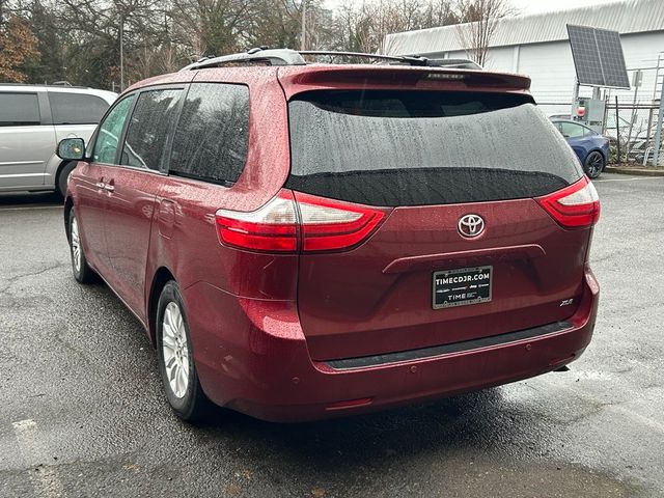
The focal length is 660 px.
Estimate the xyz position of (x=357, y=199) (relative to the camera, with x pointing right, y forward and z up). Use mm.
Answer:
(100, 2576, 194)

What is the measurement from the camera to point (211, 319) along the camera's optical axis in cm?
281

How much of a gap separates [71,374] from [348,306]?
86.8 inches

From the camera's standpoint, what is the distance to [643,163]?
766 inches

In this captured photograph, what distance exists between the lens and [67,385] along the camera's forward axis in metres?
3.82

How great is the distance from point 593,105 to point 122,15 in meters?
30.3

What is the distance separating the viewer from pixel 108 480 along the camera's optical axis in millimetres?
2838

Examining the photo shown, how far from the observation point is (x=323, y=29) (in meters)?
39.5

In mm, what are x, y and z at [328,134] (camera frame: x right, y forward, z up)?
(-15, 2643, 462)

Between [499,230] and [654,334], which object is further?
[654,334]

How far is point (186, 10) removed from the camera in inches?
1516

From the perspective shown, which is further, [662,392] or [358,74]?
[662,392]

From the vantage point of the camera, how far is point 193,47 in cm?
3550

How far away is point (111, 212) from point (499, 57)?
36.0 meters

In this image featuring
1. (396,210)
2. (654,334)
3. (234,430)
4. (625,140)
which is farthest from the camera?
(625,140)

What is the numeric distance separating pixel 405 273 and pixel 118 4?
41.2 meters

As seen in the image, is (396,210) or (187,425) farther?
(187,425)

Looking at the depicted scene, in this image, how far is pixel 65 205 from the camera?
20.4 ft

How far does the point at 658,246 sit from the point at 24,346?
23.7 ft

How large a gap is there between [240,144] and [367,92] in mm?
593

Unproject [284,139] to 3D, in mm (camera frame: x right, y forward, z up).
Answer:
(-189, 2633, 439)

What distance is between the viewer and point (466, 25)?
30719 millimetres

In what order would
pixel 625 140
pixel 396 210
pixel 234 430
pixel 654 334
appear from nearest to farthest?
pixel 396 210, pixel 234 430, pixel 654 334, pixel 625 140
